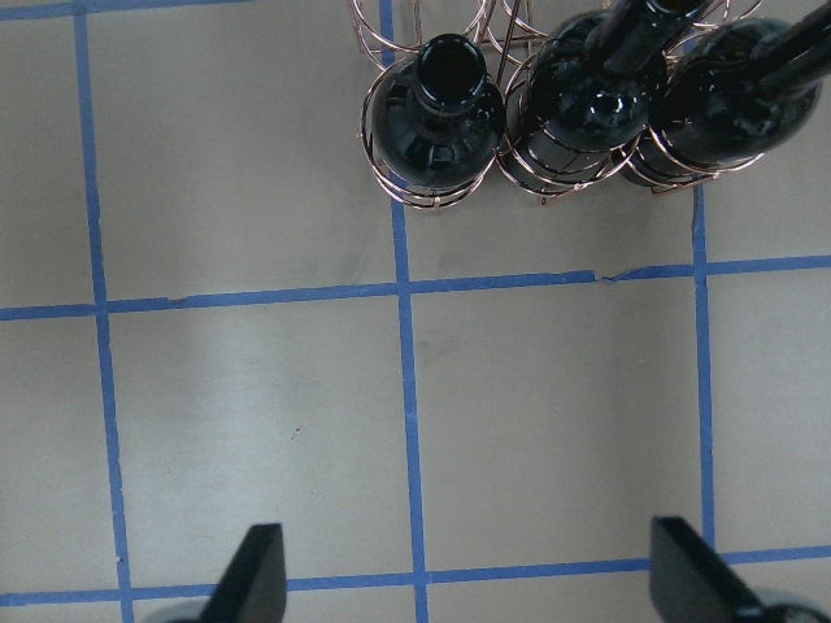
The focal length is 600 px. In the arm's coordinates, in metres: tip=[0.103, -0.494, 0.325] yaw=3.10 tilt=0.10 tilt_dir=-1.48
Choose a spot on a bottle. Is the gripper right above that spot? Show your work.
Bottle: at (439, 109)
Going straight down, the gripper lands at: (440, 384)
Error right in the image ≈ -0.003 m
Error up in the image ≈ 0.140 m
Image right, in the arm's axes = (cos(yaw), sin(yaw)) = (cos(3.10), sin(3.10)) = (-0.999, 0.042)
Image up, in the arm's axes = (-sin(yaw), cos(yaw)) = (-0.042, -0.999)
Move = error right · image right + error up · image up = -0.003 · (-0.999, 0.042) + 0.140 · (-0.042, -0.999) = (-0.003, -0.140) m
Goal = tip + move = (0.103, -0.494) + (-0.003, -0.140) = (0.100, -0.634) m
Length of the move = √((-0.003)² + (-0.140)²) = 0.140 m
Lined up (within 0.02 m)? 0.140 ≥ 0.02, so no
